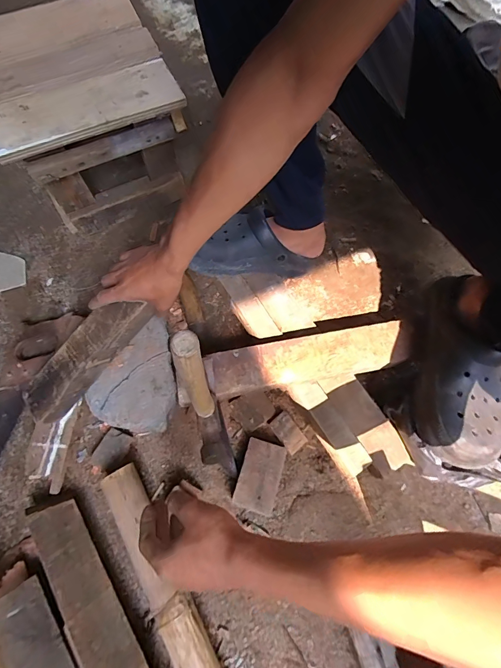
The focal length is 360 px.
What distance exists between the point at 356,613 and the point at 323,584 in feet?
0.085

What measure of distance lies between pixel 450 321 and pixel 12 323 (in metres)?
0.719

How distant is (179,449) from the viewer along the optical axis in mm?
610

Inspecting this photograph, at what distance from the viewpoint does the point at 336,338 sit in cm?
56.0

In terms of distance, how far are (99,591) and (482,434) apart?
0.529m

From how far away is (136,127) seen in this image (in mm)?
523

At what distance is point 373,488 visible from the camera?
0.592 metres

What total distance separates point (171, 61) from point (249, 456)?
982mm

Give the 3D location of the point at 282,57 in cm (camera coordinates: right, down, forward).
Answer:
(2.5, -21.4, 25.0)

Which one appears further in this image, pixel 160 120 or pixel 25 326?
pixel 25 326

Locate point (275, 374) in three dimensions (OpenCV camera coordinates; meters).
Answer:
(0.037, 0.055, 0.536)

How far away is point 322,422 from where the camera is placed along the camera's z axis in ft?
1.843

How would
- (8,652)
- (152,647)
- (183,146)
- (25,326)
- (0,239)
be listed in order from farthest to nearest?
(183,146) > (0,239) > (25,326) > (152,647) > (8,652)

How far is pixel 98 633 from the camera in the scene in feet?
1.613

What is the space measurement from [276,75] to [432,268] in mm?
565

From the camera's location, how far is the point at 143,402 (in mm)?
550

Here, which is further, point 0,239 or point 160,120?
point 0,239

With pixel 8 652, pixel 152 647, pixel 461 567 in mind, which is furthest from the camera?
pixel 152 647

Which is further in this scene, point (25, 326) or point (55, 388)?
point (25, 326)

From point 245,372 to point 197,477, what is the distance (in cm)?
19.8

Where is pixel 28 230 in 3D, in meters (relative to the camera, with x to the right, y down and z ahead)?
(-0.455, -0.214, 0.702)

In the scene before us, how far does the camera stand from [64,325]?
610 mm

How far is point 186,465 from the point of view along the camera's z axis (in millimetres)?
605
